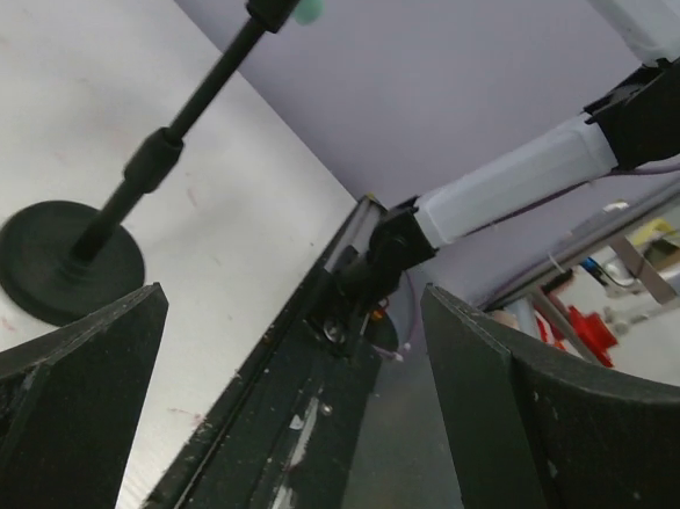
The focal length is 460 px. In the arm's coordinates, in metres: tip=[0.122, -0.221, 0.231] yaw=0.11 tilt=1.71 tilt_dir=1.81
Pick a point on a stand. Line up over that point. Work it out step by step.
Stand: at (65, 257)
Where the gripper would land: (44, 500)
Gap right in the picture ≈ -0.059 m (as if seen from straight overhead; perspective puts the point's pixel right of the landing spot)
Gap up in the picture ≈ 0.146 m
Picture right, in the arm's axes = (cos(yaw), sin(yaw)) = (cos(0.11), sin(0.11)) = (0.994, 0.110)
Picture up, in the arm's axes = (-sin(yaw), cos(yaw)) = (-0.110, 0.994)
Move = gap right × picture right + gap up × picture up = -0.059 × (0.994, 0.110) + 0.146 × (-0.110, 0.994) = (-0.075, 0.139) m
Target = tip + move = (0.122, -0.221) + (-0.075, 0.139) = (0.047, -0.082) m
Length of the move = √((-0.075)² + 0.139²) = 0.158 m
Lined up to begin with (within 0.02 m)? 0.158 ≥ 0.02, so no
